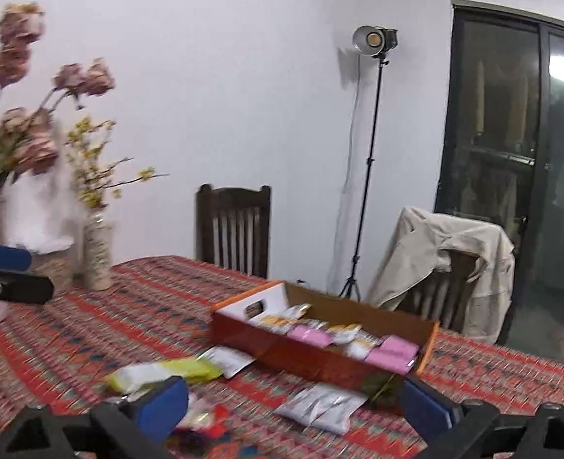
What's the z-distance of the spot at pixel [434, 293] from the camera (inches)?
52.5 inches from the camera.
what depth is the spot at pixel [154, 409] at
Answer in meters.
Looks like 0.095 meters.
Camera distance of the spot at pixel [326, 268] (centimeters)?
The depth is 204.8 centimeters.
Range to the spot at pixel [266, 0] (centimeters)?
That's 127.3 centimeters.
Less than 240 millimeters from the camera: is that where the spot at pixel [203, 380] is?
no
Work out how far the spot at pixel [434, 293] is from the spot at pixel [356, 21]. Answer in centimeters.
~168.4 centimeters
